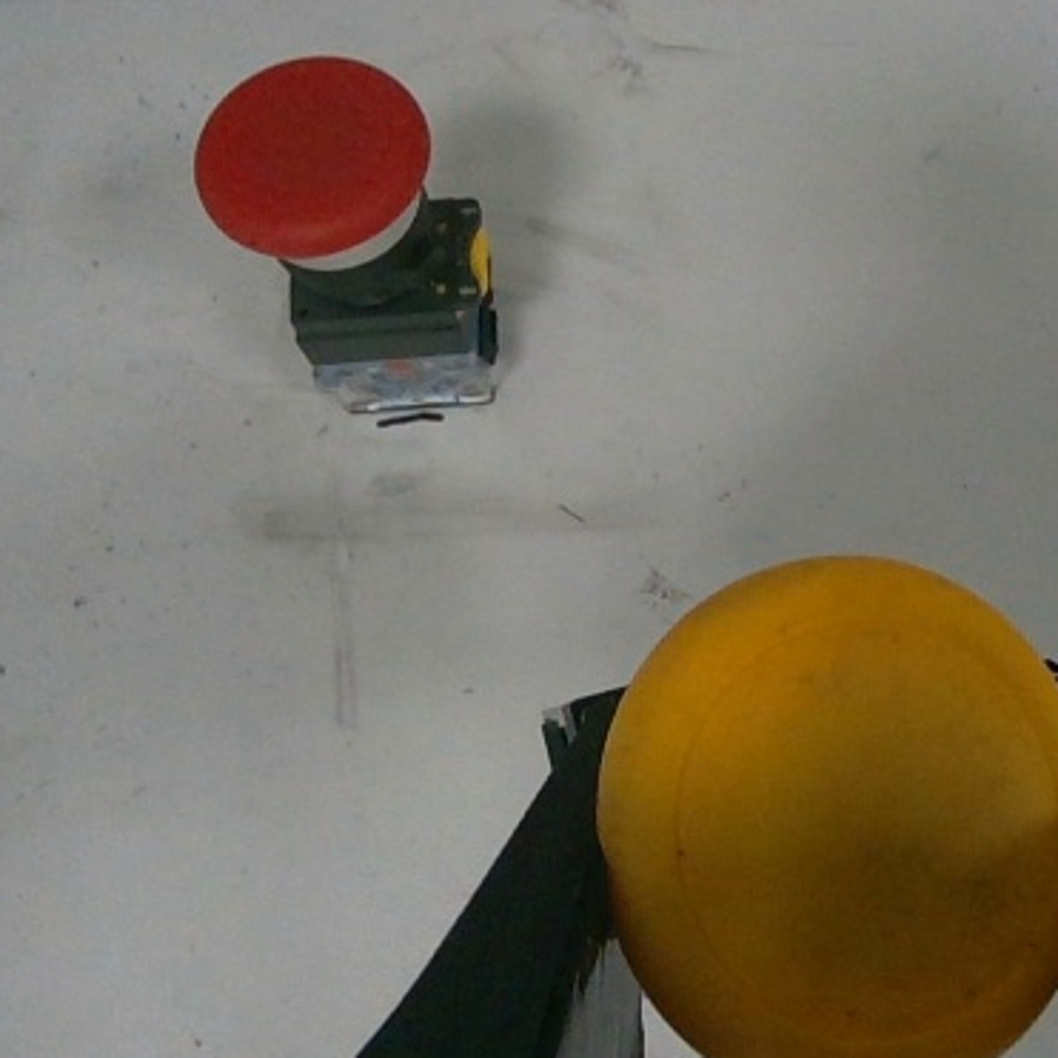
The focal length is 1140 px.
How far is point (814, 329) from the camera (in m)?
0.254
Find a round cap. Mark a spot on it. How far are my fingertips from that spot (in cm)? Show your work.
Where the fingertips would meet: pixel (787, 714), depth ≈ 10.0 cm
Round cap: pixel (312, 158), depth ≈ 18.3 cm
Ahead = object depth − fingertip depth = 18.3 − 10.0 = 8.3 cm
Right of the fingertips ≈ -7.0 cm
Down from the fingertips ≈ -7.1 cm
Total distance = √(ahead² + right² + down²) = √(8.3² + (-7.0)² + (-7.1)²) = 13.0 cm
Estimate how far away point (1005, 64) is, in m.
0.280
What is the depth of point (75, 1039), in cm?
20.4
